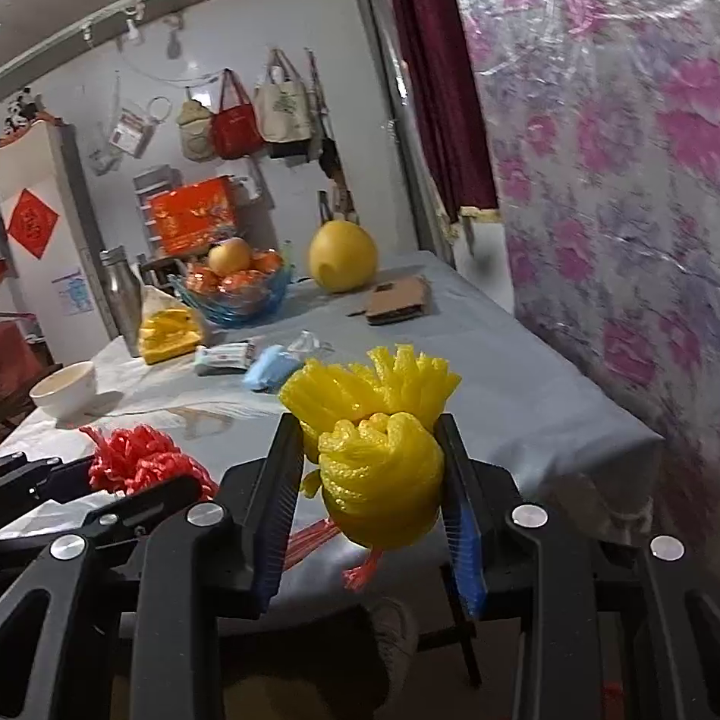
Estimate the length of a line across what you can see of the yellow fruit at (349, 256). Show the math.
Real size: about 12.7 cm
Endpoints: (308, 256), (377, 256)
Size in pixels = 377 - 308 = 69 px
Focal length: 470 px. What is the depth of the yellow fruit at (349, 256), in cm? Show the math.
Depth = focal length * real size / size in pixels = 470 * 12.7 / 69 = 86.5 cm
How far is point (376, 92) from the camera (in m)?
2.451
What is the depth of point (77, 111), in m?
2.389
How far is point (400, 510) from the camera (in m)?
0.098
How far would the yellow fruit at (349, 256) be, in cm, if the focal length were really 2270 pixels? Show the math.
Depth = focal length * real size / size in pixels = 2270 * 12.7 / 69 = 417.8 cm
